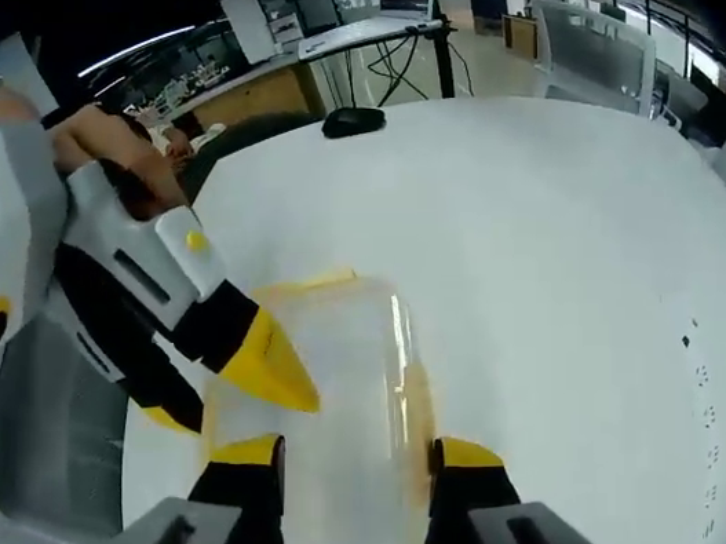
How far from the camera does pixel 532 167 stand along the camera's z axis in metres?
0.297

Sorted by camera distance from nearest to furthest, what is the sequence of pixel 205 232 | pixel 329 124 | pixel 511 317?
1. pixel 511 317
2. pixel 205 232
3. pixel 329 124

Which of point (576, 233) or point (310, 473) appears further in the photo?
point (576, 233)

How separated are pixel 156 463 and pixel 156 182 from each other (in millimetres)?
262

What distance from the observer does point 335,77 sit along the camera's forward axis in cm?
151.4

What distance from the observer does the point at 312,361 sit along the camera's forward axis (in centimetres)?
21.4

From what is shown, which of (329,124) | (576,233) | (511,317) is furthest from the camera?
(329,124)

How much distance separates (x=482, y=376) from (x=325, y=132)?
407mm

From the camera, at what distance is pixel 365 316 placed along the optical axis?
8.97 inches

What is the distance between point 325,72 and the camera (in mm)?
1478

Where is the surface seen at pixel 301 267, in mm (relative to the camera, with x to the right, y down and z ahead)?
(-59, -4, 275)

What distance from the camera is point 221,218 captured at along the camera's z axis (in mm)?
370

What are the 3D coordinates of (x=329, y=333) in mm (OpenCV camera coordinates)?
(-26, 49, 226)

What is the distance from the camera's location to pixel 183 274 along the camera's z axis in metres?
0.077

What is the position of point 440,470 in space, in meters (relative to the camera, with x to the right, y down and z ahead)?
(0.025, 0.061, 0.073)

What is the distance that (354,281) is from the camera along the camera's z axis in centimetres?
25.0

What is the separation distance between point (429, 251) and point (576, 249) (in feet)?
0.478

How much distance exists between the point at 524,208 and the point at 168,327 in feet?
0.996

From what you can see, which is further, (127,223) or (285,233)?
(285,233)

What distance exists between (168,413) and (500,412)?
0.200 m

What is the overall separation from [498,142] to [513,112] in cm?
13.2

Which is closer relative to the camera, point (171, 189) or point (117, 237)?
point (117, 237)

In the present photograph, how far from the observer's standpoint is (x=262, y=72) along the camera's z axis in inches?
50.21
